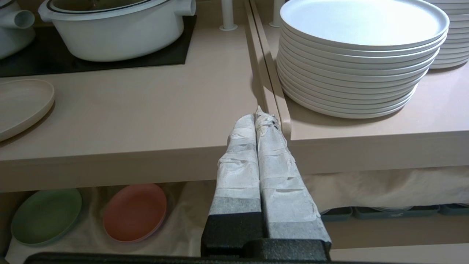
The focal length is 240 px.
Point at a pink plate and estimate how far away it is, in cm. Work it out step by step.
Location: (135, 212)
Edge pixels: (104, 213), (165, 213)
Size in pixels = 165 - 104 = 61 px
True size ~ 18.8 cm
Depth = focal length * true size / size in pixels = 240 * 18.8 / 61 = 74.0 cm
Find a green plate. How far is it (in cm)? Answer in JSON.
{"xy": [46, 216], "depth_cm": 72.6}
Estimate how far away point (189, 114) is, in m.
0.40
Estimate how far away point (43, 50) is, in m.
0.62
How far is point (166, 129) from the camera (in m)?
0.38
